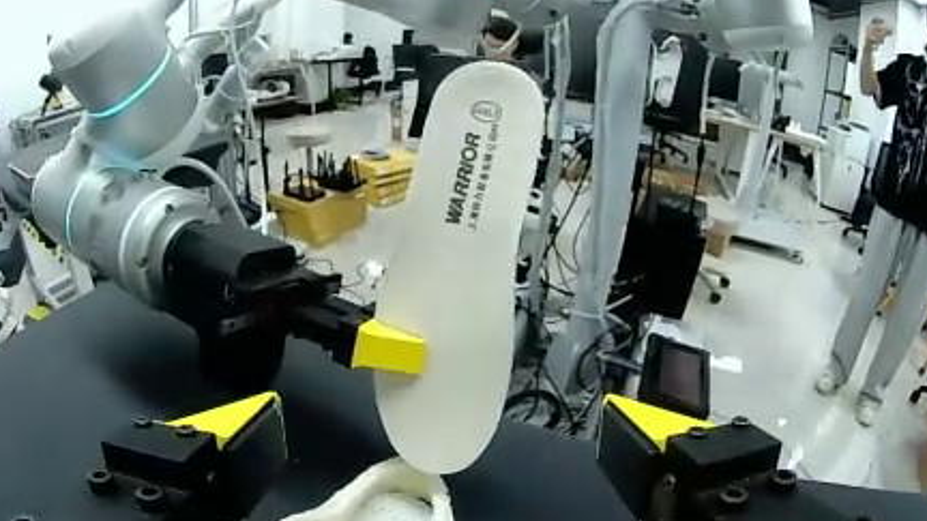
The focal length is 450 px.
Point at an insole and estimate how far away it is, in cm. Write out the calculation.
Position in the image: (451, 269)
Edges: (391, 258), (512, 274)
Size in pixels = sqrt((512 - 391)**2 + (274 - 258)**2) = 122 px
Real size ~ 6.8 cm
Distance = focal length * real size / size in pixels = 450 * 6.8 / 122 = 25.1 cm
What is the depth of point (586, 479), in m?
0.327
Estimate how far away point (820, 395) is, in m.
1.344
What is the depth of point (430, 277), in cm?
24.7
